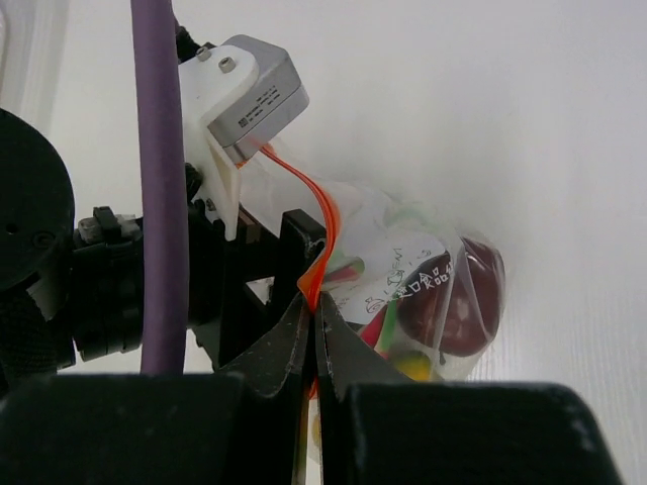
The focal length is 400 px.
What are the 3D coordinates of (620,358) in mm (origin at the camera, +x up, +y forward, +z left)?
(-89, 309, -234)

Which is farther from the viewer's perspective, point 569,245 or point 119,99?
point 119,99

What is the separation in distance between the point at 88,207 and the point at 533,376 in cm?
43.2

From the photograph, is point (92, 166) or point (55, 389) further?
point (92, 166)

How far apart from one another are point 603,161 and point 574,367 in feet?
0.569

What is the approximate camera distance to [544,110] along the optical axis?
0.344 metres

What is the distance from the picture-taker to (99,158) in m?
0.395

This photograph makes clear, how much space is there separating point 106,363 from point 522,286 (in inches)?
14.78

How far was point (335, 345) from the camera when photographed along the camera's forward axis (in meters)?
0.094

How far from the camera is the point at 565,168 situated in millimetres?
334

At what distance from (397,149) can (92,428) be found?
0.351 meters

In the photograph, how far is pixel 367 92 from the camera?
367mm

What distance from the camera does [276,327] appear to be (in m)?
0.105

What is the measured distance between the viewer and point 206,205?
166mm

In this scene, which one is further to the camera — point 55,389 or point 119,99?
point 119,99

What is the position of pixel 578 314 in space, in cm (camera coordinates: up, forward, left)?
(-5.6, 31.7, -20.7)

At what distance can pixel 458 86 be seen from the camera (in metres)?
0.357

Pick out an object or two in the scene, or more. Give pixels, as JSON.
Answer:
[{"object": "dark maroon fruit", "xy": [465, 298]}]
